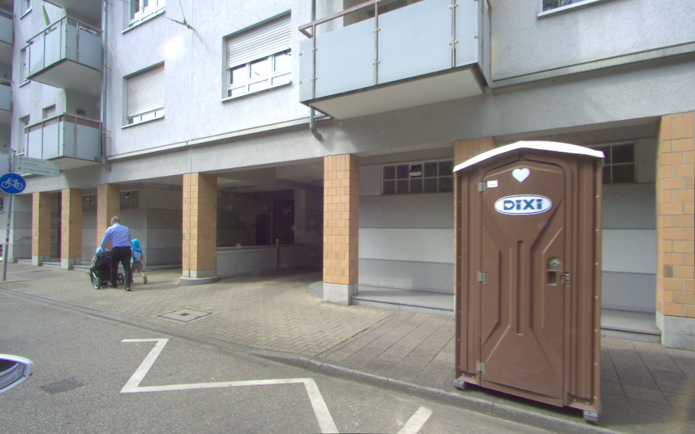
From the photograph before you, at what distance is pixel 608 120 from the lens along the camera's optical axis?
475 centimetres

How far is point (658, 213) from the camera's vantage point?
5.50m

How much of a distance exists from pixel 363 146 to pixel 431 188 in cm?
178

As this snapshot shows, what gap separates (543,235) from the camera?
2963 millimetres

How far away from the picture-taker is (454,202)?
707 cm

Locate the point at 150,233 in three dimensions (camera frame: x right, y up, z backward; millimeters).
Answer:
(-7018, -320, -12606)

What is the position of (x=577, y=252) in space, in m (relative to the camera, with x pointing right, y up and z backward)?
(1.83, -0.22, -2.83)

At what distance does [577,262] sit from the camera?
2824 mm

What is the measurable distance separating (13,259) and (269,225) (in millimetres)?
10917

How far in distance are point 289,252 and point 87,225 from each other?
9.18 meters

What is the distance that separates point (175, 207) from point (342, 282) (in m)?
9.37

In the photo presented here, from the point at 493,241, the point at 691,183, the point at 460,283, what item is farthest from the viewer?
the point at 460,283

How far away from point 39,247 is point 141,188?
208 inches

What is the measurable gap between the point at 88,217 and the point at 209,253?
29.5 ft

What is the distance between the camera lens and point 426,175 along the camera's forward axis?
24.5ft

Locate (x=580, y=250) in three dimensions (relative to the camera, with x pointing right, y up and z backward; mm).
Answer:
(1841, -207, -2814)

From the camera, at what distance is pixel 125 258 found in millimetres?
8657

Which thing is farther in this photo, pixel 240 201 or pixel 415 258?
pixel 240 201

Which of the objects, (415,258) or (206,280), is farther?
(206,280)

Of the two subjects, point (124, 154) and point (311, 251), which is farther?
point (311, 251)

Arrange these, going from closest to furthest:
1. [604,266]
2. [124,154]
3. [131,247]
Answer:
[604,266] → [131,247] → [124,154]

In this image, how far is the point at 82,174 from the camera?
12284 millimetres

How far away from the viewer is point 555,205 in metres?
2.91
